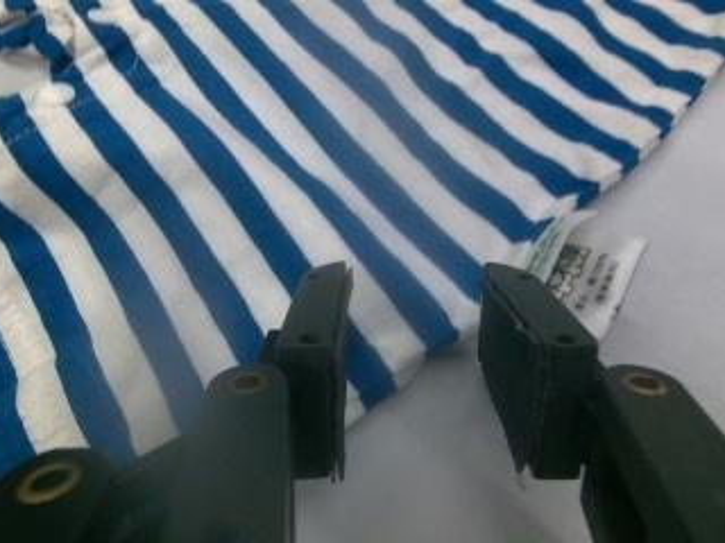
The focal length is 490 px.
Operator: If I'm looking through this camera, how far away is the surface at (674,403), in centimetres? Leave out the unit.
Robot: 6.1
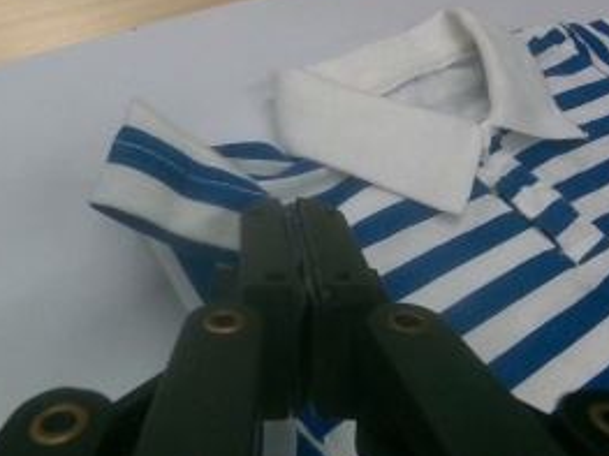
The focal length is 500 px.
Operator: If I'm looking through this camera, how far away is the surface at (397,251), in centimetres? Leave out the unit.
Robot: 16.8
